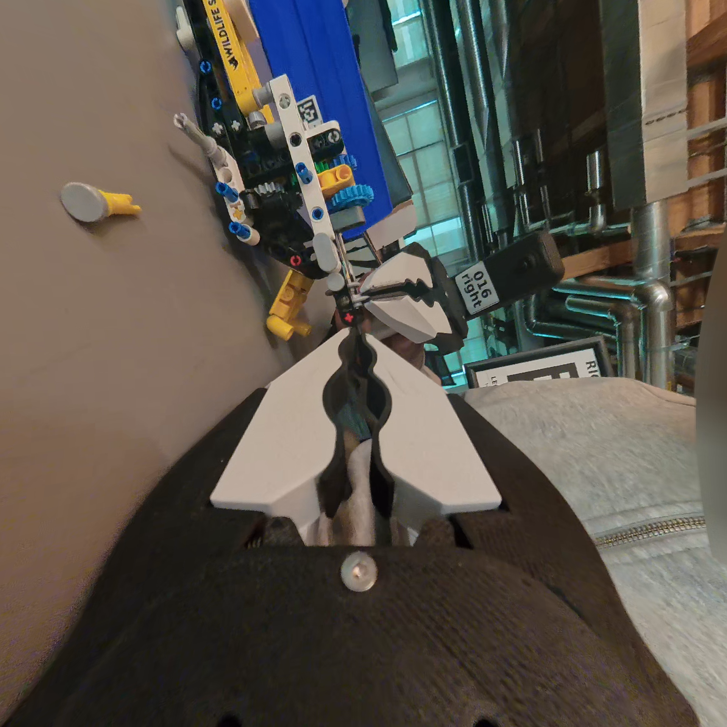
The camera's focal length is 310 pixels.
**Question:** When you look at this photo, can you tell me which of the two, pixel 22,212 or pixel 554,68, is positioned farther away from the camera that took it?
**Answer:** pixel 554,68

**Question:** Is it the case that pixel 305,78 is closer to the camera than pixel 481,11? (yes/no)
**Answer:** yes

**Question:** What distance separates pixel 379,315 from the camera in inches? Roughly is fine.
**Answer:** 7

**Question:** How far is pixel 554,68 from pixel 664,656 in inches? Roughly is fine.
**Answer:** 194

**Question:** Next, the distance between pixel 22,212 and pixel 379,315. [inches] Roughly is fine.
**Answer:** 5

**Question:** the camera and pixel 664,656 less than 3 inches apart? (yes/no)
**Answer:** no

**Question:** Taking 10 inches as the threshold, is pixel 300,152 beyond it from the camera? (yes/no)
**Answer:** no

